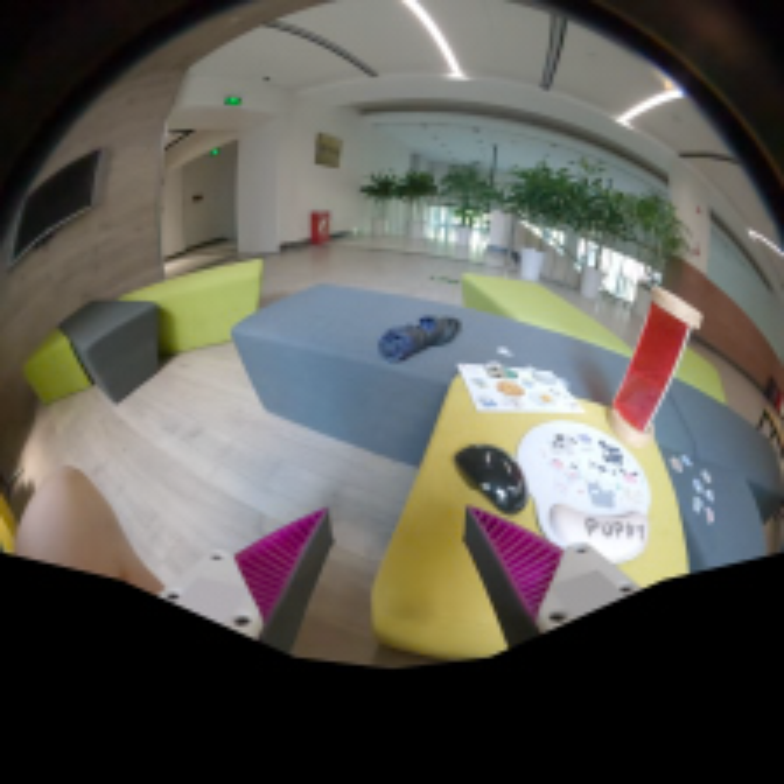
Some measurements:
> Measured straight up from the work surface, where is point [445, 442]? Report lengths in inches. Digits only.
0.0
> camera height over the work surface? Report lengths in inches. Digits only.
11.0
